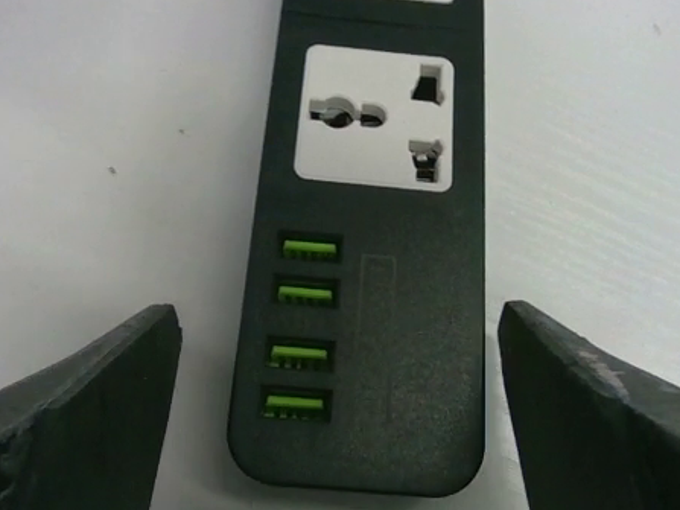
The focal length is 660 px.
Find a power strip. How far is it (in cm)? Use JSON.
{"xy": [358, 396], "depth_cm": 12.4}
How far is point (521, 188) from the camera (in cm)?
17.6
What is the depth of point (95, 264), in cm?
16.0
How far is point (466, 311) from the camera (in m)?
0.131
